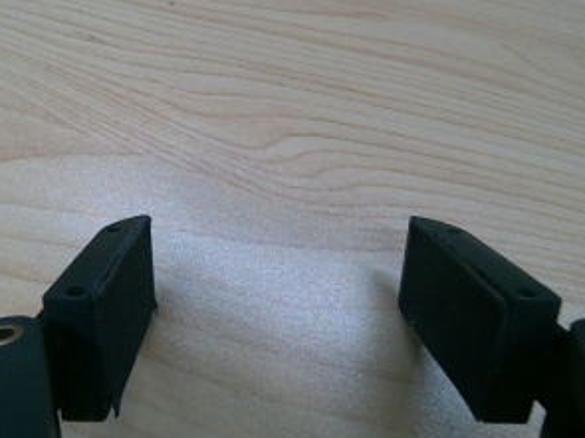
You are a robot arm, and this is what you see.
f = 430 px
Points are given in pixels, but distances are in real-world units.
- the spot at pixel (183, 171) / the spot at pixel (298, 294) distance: 5 centimeters.
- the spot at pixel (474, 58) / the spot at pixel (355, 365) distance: 12 centimeters.
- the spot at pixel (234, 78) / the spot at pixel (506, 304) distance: 11 centimeters.
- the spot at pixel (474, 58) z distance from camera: 16 centimeters.
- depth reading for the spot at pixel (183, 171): 12 centimeters.
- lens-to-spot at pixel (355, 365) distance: 10 centimeters.
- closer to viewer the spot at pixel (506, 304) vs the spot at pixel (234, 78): The spot at pixel (506, 304).
